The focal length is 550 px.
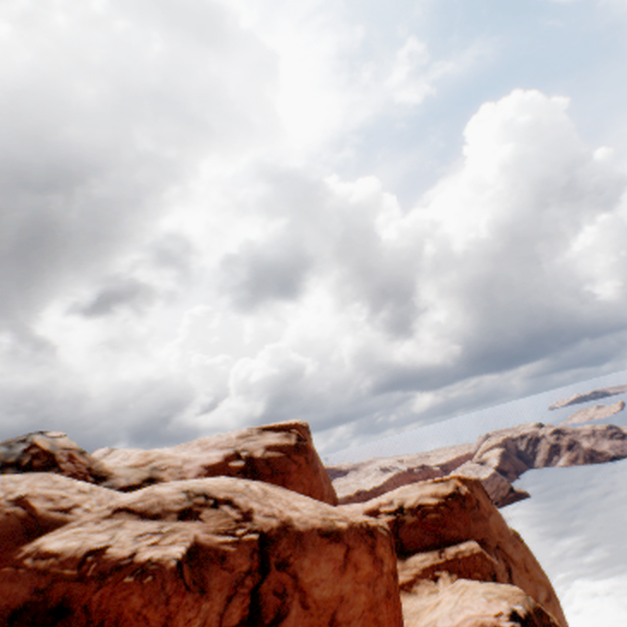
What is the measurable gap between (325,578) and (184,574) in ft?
23.7

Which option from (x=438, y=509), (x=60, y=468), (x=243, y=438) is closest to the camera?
(x=60, y=468)

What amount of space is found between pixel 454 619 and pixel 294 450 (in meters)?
14.0

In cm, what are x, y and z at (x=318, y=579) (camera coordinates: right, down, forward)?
(51, 1265, 2636)

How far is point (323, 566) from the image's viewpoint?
1056 inches

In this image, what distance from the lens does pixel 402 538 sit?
4458 centimetres

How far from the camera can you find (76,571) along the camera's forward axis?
22.4 m

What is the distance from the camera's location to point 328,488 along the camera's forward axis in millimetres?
40669

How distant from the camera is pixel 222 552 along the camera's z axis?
24203 mm

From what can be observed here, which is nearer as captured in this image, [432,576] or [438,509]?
[432,576]

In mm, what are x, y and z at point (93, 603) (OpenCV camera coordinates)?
(-7665, 10596, 21586)

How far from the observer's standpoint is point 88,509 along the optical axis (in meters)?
26.5

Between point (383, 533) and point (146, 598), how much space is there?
13105 mm

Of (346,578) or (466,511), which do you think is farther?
(466,511)

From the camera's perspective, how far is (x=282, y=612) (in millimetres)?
25094

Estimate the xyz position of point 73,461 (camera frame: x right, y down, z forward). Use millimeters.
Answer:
(-11735, 7575, 30147)

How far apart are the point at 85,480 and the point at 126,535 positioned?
620 cm

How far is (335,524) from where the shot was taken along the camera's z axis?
2856cm

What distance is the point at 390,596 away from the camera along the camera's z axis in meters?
28.1

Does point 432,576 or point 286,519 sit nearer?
point 286,519

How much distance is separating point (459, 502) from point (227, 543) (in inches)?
1120

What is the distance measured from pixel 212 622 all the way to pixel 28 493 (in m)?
9.94

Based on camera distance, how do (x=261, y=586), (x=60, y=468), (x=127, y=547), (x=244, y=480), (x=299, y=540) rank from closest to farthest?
(x=127, y=547)
(x=261, y=586)
(x=299, y=540)
(x=60, y=468)
(x=244, y=480)
